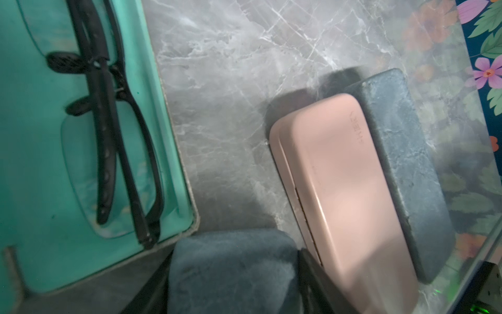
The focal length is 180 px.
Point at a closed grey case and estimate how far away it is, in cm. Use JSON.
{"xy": [402, 152], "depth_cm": 13.8}
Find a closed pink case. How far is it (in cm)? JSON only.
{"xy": [342, 195], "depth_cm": 11.2}
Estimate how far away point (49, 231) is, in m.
0.075
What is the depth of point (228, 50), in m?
0.122
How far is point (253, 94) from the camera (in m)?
0.127
